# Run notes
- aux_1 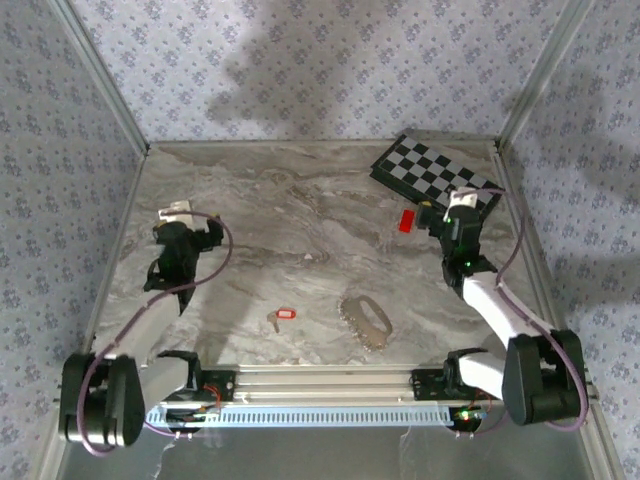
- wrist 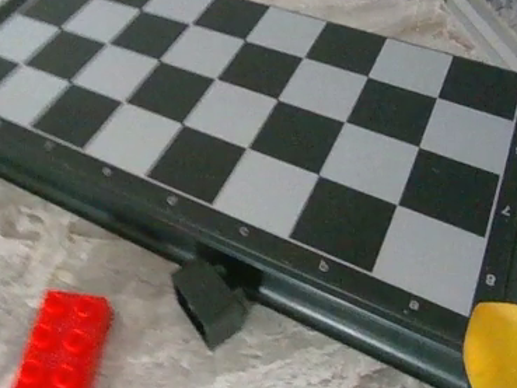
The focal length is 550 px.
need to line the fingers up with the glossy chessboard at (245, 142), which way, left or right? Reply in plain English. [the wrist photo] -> That's right.
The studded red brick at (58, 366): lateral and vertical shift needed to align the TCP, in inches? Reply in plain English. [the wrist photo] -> About 2.4 inches to the left and 5.0 inches down.
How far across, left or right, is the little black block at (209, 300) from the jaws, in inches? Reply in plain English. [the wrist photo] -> Close to 0.3 inches to the right.
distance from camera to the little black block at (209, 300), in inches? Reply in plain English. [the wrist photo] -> The little black block at (209, 300) sits about 9.8 inches away.
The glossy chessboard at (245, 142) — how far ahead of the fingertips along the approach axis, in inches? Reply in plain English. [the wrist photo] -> That'd be 7.6 inches.
